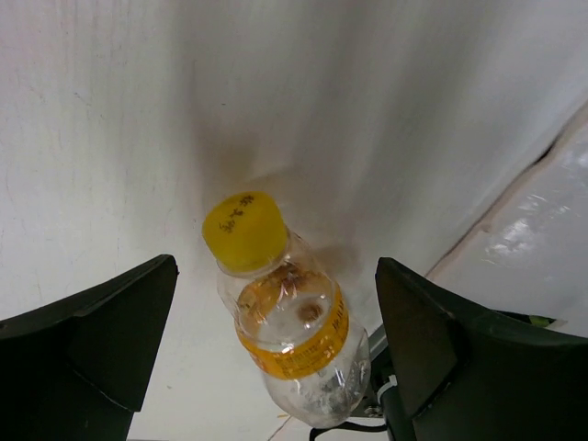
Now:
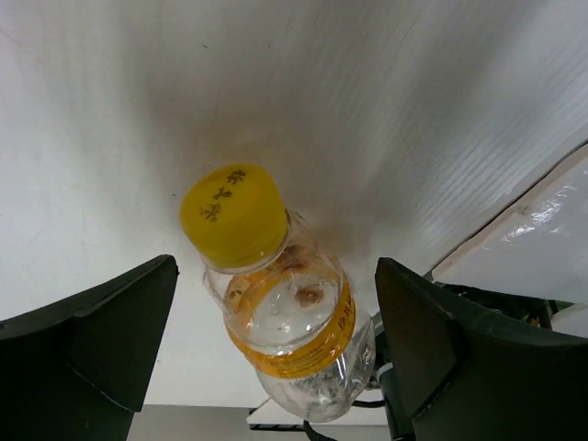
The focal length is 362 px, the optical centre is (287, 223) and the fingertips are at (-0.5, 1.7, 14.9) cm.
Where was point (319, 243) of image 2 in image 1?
[315, 258]
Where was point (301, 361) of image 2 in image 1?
[302, 358]
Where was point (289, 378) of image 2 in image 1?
[292, 377]
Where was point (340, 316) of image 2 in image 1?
[334, 318]
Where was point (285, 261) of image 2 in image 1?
[287, 270]
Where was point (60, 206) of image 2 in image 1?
[100, 231]
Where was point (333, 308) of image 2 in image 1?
[327, 310]
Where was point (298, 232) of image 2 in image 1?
[296, 248]
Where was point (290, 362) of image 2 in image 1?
[292, 358]
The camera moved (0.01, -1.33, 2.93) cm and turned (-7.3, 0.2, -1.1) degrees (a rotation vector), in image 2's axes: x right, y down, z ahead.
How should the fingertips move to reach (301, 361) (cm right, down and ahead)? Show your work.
Same point in image 1: (302, 358)
Lens distortion: small
Without the rotation = (302, 358) rotated by (7.3, -0.2, 1.1) degrees = (298, 308)
Disparity in y = 308 − 361 = -53 px
Pixels from centre = 308 − 223 = 85 px
Depth = (focal length × move down − pixels from centre × move ahead) ÷ disparity = (362 × (-1.33) − 85 × 2.93) ÷ (-53) = (-481.46 − 249.05) ÷ (-53) = -730.51 ÷ (-53) = 13.8 cm
Right of the camera = (x − centre x) × depth ÷ focal length = (301 − 287) × 13.8 ÷ 362 = 0.5 cm
Down from the camera = (y − centre y) × depth ÷ focal length = (361 − 223) × 13.8 ÷ 362 = 5.3 cm
From the fingertips = (right, down, depth) − fingertips = (0.5, 5.3, 13.8) − (-0.5, 1.7, 14.9) = (1.0, 3.6, -1.1) cm
If I closed now, would that point be between the fingertips? maybe
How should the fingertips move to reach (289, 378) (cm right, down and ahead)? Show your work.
Same point in image 1: (292, 377)
Lens distortion: small
Without the rotation = (292, 377) rotated by (7.3, -0.2, 1.1) degrees = (288, 325)
Disparity in y = 325 − 378 = -53 px
Pixels from centre = 325 − 223 = 102 px
Depth = (focal length × move down − pixels from centre × move ahead) ÷ disparity = (362 × (-1.33) − 102 × 2.93) ÷ (-53) = (-481.46 − 298.86) ÷ (-53) = -780.32 ÷ (-53) = 14.7 cm
Right of the camera = (x − centre x) × depth ÷ focal length = (289 − 287) × 14.7 ÷ 362 = 0.1 cm
Down from the camera = (y − centre y) × depth ÷ focal length = (378 − 223) × 14.7 ÷ 362 = 6.3 cm
From the fingertips = (right, down, depth) − fingertips = (0.1, 6.3, 14.7) − (-0.5, 1.7, 14.9) = (0.6, 4.6, -0.2) cm
If I closed now, would that point be between the fingertips? no
